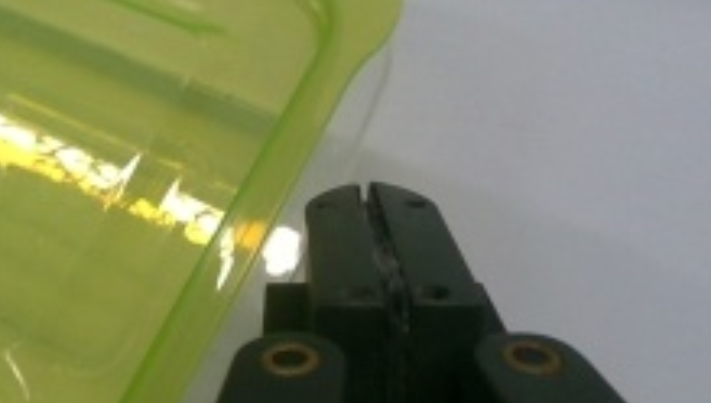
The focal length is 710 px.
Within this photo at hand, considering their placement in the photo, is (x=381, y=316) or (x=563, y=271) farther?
(x=563, y=271)

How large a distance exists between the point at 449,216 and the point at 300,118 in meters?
0.043

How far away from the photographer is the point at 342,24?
178mm

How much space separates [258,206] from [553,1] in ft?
0.295

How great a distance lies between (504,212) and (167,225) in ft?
0.249

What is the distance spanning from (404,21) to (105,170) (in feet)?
0.268

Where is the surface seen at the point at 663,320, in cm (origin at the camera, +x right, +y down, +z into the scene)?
(6.3, 2.4, 14.9)

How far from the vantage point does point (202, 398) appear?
137 mm

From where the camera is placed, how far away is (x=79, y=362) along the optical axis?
142mm

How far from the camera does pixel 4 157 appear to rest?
6.43 inches

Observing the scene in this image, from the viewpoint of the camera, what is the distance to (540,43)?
175 mm

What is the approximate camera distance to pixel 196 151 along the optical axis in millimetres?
167

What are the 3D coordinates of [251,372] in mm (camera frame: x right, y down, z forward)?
(-10, 17, 69)

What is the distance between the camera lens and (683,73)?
6.77 inches

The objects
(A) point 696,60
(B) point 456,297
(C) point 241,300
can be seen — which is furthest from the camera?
(A) point 696,60

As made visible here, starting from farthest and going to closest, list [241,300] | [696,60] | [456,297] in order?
[696,60]
[241,300]
[456,297]

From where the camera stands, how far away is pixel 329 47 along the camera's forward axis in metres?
0.176

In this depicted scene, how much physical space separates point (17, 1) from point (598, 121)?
0.149m

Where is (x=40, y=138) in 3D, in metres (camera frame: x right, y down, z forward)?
(-0.076, -0.015, 0.165)

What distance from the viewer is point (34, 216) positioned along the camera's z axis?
159 millimetres

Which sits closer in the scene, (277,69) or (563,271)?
(563,271)

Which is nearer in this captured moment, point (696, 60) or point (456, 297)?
point (456, 297)

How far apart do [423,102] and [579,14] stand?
1.82 inches
